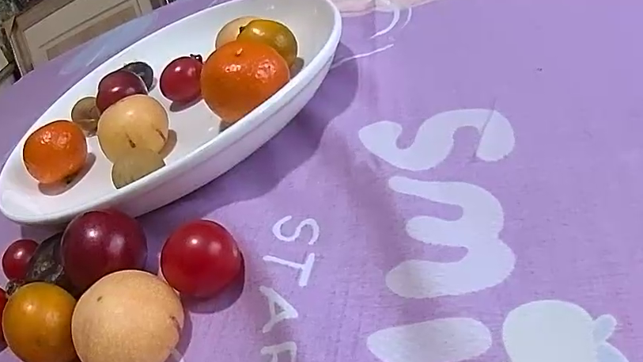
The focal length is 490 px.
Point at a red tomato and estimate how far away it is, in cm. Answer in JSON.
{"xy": [202, 262], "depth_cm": 18.2}
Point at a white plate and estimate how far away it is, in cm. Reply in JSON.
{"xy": [202, 151], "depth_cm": 20.8}
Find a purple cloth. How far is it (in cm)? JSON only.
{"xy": [554, 158], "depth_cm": 18.0}
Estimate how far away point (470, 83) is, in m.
0.239
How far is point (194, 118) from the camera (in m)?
0.303
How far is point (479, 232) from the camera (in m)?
0.170
